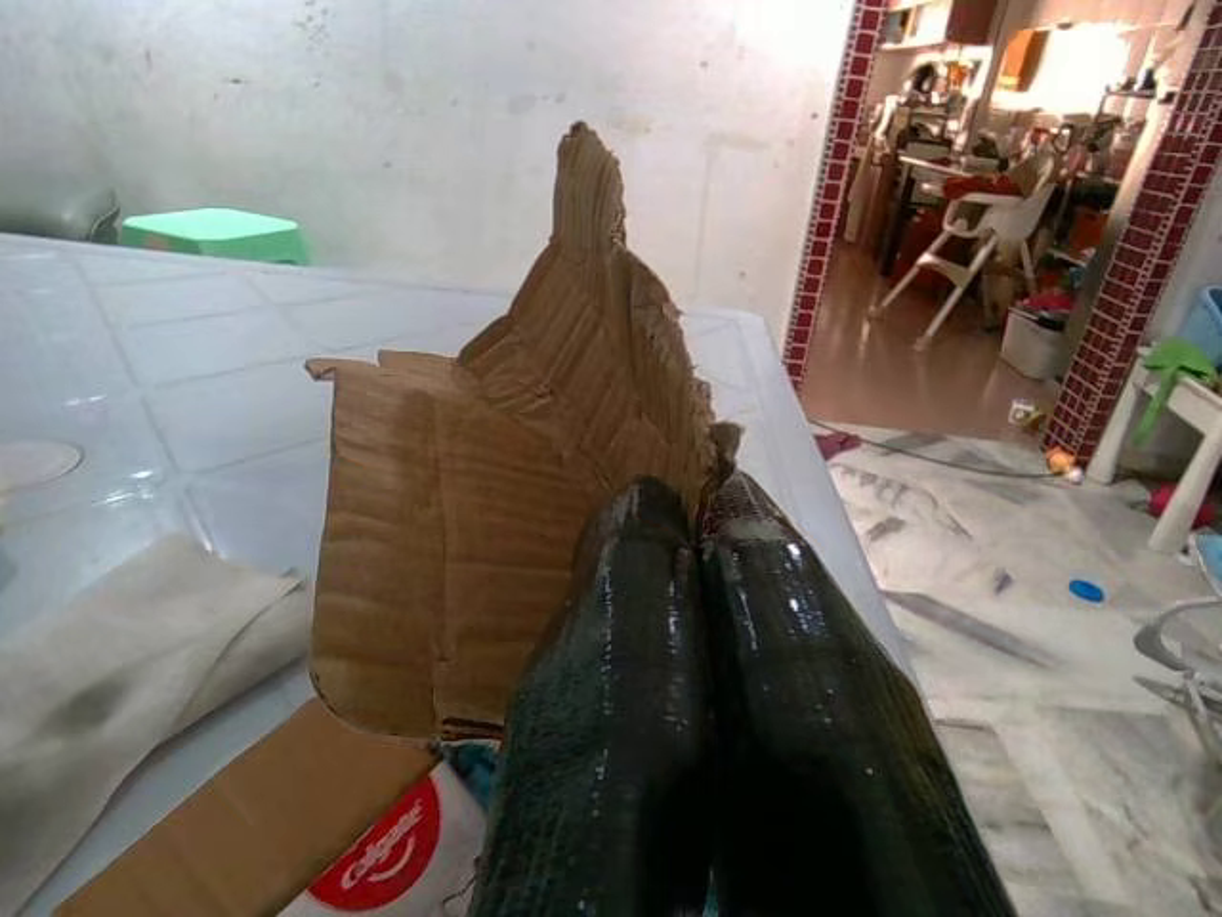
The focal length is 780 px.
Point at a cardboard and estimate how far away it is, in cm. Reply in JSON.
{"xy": [472, 463], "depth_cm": 15.0}
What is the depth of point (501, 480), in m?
0.15
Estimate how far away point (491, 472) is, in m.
0.15
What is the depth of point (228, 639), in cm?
24.7
